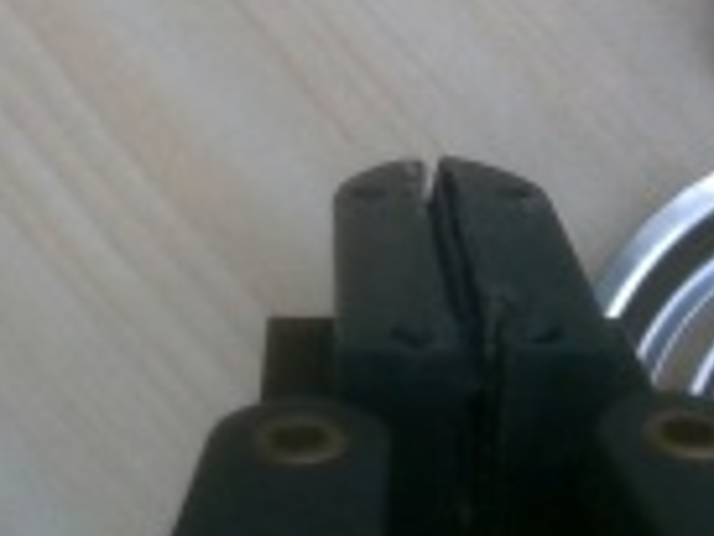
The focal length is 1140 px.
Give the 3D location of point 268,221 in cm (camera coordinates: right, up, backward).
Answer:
(-1.1, 0.6, -14.0)

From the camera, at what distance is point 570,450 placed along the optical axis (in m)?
0.077

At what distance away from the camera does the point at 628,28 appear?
141 mm

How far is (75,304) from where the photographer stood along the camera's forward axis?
0.140 m

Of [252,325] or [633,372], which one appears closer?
[633,372]

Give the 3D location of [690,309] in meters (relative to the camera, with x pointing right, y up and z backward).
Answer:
(0.034, -0.004, -0.116)

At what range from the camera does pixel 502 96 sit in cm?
14.1

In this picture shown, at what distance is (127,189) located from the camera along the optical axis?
0.461 ft

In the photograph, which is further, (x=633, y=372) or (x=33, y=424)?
(x=33, y=424)

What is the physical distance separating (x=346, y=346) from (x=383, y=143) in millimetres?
67

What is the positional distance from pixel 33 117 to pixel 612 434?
9.5 cm

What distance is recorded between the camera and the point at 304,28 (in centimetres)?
14.2

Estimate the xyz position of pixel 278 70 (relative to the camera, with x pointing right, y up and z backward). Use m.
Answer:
(-0.010, 0.025, -0.141)

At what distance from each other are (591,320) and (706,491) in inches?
0.67

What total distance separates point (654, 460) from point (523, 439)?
1.1cm

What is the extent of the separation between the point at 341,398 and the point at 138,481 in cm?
6.8

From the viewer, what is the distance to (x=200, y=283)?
13.9 centimetres

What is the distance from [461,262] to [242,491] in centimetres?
3.1

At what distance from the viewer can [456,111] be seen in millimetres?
141

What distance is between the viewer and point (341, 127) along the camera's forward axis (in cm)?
14.1
